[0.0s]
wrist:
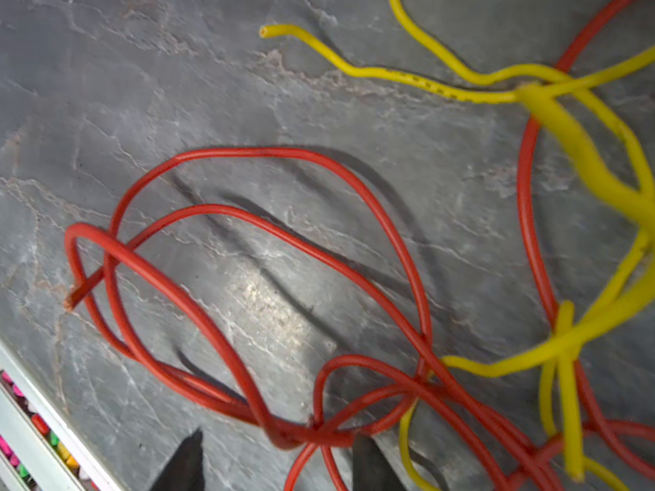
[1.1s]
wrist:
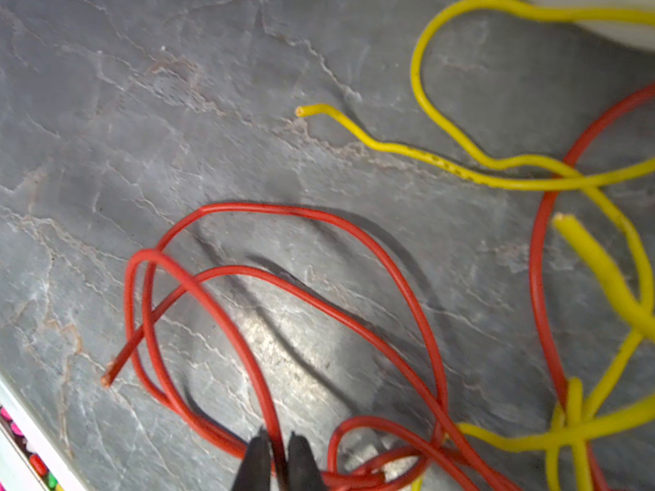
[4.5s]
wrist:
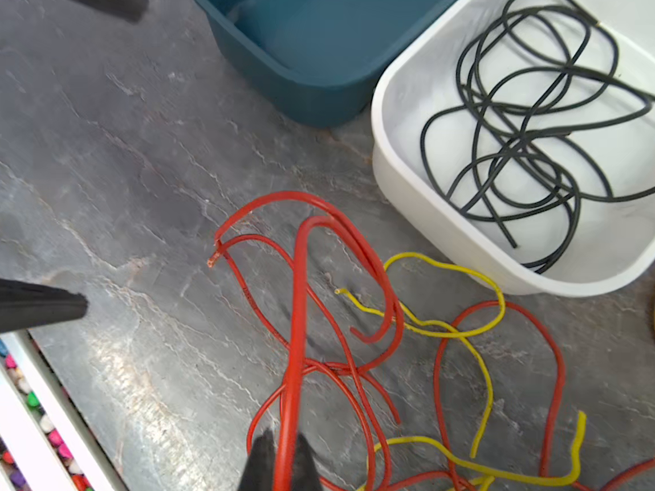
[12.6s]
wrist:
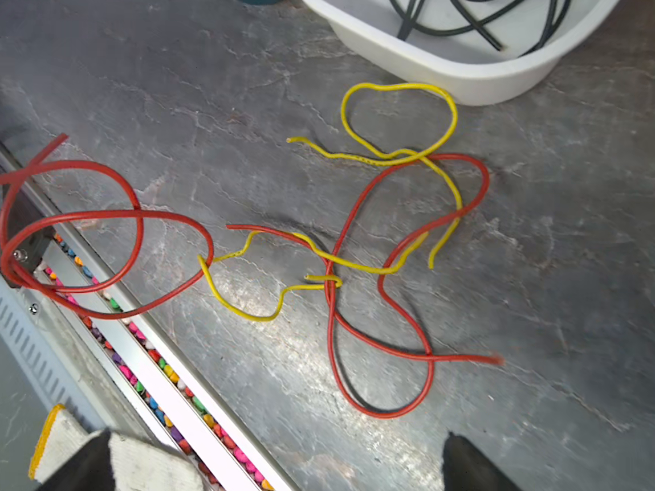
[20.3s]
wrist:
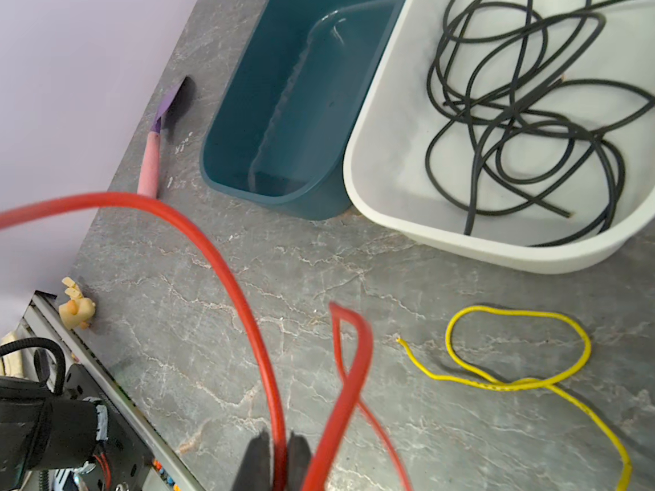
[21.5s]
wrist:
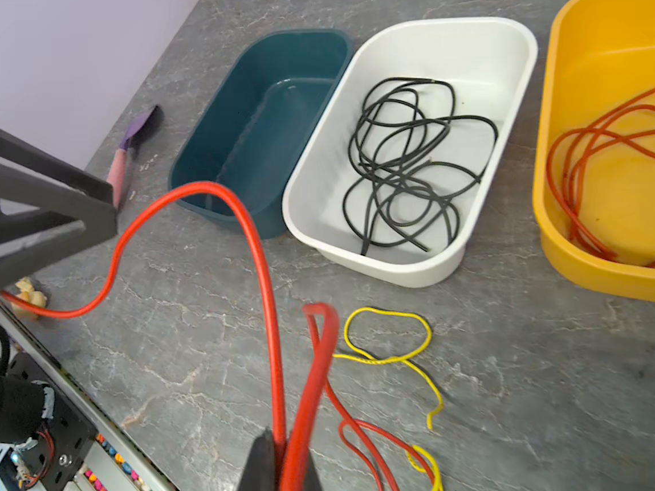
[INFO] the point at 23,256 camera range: 6 inches.
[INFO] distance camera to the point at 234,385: 14 inches.
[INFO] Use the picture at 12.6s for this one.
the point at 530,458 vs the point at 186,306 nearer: The point at 530,458.
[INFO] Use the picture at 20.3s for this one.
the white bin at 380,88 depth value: 11 inches.
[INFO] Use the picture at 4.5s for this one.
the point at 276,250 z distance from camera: 10 inches.
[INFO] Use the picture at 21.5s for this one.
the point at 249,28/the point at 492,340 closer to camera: The point at 492,340.
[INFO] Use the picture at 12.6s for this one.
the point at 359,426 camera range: 10 inches.
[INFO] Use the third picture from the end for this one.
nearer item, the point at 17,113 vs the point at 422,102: The point at 422,102.
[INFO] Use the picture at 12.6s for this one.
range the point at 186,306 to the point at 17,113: 11 inches.
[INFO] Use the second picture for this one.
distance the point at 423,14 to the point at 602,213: 3 inches.
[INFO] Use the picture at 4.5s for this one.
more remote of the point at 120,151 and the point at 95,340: The point at 120,151.
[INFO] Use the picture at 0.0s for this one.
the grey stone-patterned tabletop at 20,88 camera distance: 6 inches.
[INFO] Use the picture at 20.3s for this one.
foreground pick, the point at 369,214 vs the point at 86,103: The point at 369,214.
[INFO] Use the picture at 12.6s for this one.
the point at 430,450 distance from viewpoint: 9 inches.
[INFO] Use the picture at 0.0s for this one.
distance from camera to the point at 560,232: 5 inches.
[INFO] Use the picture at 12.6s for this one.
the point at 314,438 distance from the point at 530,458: 5 inches.
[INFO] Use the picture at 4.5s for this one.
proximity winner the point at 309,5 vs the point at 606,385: The point at 606,385.
